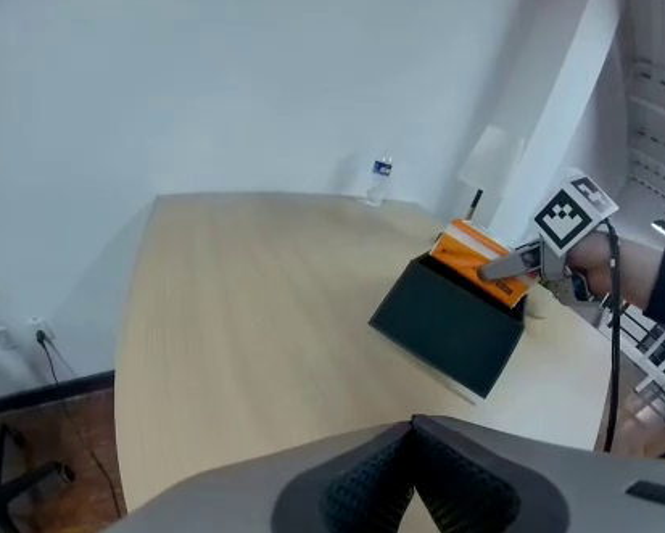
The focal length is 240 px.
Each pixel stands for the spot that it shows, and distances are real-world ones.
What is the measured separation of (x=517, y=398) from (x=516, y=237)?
982 mm

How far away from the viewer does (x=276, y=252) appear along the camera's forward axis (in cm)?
47.0

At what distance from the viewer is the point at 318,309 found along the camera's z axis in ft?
1.171

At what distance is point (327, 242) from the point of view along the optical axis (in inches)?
21.15

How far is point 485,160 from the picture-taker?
0.502 meters

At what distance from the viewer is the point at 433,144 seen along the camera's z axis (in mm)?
847

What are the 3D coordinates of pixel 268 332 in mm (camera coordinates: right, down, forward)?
(-83, 81, 309)

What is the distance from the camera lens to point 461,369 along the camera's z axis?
0.275 metres

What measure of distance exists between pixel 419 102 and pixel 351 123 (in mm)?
265

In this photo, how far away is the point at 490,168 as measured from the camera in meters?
0.496

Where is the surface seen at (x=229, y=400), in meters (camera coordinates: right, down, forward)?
(-0.110, 0.128, 0.226)

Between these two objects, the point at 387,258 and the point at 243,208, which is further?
the point at 243,208

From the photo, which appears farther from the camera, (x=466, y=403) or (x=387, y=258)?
(x=387, y=258)

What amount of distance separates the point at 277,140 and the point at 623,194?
295.7 cm

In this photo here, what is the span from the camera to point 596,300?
0.176 m

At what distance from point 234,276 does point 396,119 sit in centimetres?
71.5

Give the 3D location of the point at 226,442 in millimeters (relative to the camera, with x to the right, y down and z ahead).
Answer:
(-106, 152, 190)

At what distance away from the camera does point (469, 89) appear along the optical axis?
755 mm

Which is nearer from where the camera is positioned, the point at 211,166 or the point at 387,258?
the point at 387,258

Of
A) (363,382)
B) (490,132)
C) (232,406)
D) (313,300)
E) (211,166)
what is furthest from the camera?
(211,166)

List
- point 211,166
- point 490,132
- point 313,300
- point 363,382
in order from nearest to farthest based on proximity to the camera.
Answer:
point 363,382 → point 313,300 → point 490,132 → point 211,166

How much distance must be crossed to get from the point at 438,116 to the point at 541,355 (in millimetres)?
873

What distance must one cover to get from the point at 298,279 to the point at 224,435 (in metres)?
0.256
